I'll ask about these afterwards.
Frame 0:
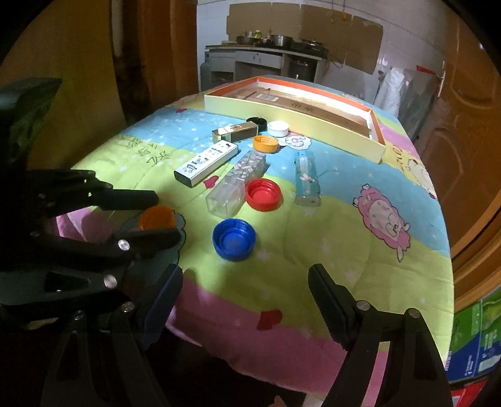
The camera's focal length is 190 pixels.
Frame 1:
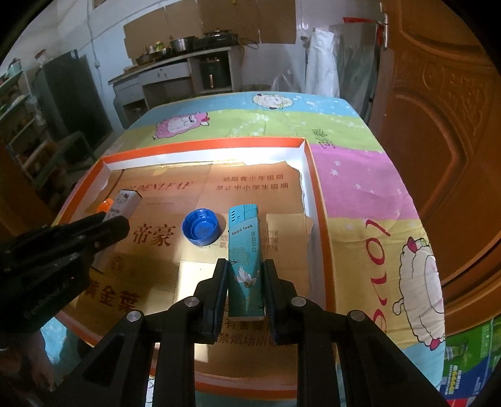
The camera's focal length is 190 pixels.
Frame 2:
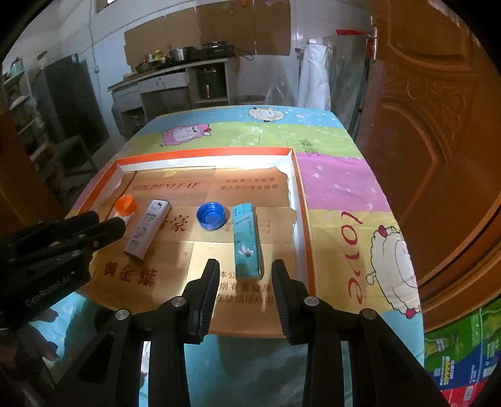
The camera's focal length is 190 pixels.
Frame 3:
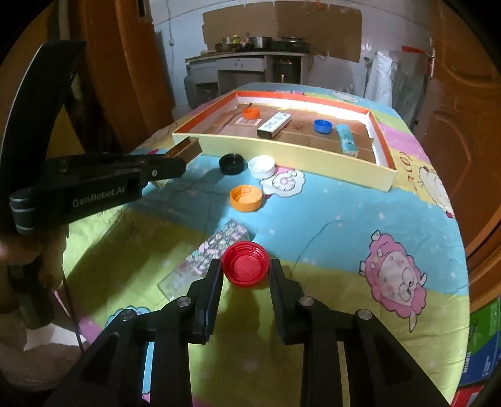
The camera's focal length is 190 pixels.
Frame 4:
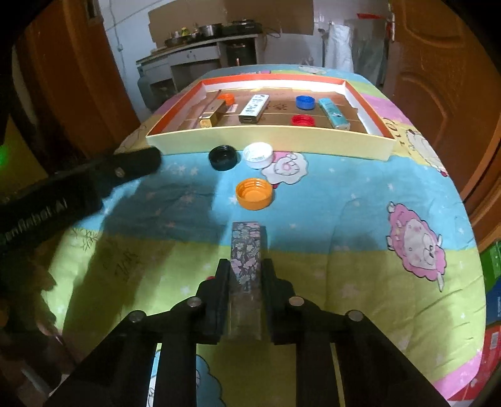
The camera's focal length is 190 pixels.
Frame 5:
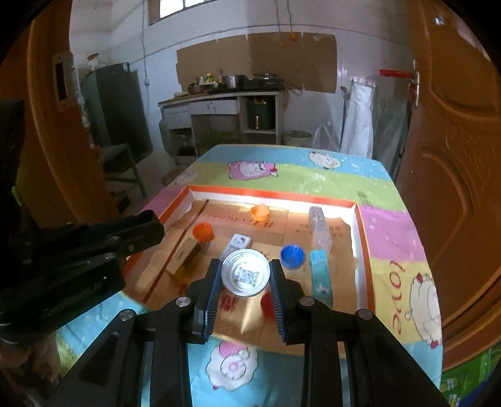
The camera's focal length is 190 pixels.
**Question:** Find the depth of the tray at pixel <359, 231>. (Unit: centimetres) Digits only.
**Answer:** 23.9

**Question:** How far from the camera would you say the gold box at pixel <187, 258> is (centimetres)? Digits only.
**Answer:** 23.7

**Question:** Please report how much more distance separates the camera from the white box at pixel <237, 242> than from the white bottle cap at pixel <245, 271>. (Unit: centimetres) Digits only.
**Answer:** 13.6

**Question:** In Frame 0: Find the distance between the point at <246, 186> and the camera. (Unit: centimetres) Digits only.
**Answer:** 16.5

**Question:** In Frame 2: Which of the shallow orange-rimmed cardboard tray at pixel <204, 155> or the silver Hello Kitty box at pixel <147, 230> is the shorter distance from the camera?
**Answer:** silver Hello Kitty box

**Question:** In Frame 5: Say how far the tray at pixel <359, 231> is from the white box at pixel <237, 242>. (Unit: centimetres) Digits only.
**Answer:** 17.2

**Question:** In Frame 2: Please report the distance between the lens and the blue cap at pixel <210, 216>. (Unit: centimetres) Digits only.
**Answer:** 21.0

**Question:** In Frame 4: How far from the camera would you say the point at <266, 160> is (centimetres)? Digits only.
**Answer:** 18.5

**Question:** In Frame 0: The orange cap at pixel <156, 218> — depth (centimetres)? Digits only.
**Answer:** 14.2

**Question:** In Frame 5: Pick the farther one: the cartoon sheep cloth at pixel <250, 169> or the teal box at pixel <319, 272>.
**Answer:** cartoon sheep cloth

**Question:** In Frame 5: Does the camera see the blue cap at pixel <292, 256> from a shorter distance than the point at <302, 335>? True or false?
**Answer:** false

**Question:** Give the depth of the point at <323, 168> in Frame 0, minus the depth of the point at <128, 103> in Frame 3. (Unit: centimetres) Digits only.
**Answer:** -5.1

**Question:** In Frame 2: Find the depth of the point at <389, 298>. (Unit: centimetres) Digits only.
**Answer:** 14.2

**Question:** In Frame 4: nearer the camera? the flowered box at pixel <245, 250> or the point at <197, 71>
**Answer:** flowered box at pixel <245, 250>

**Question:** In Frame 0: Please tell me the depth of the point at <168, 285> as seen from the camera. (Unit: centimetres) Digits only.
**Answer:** 9.1

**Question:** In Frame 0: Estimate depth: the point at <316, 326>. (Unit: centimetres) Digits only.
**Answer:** 10.5

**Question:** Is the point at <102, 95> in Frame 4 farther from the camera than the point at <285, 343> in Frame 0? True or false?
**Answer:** true

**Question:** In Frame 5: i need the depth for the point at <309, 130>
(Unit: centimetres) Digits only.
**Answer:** 181.2

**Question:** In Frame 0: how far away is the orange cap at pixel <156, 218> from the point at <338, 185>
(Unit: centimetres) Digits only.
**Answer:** 18.1

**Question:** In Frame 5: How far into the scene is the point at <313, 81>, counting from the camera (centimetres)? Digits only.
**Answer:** 150.4

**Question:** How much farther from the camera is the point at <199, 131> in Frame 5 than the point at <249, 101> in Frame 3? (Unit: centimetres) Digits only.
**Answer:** 141.9

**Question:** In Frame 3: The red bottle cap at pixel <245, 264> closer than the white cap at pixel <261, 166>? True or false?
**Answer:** true

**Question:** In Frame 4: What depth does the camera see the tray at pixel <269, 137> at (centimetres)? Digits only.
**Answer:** 19.0

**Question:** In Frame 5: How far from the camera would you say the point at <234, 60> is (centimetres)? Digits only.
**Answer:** 156.9

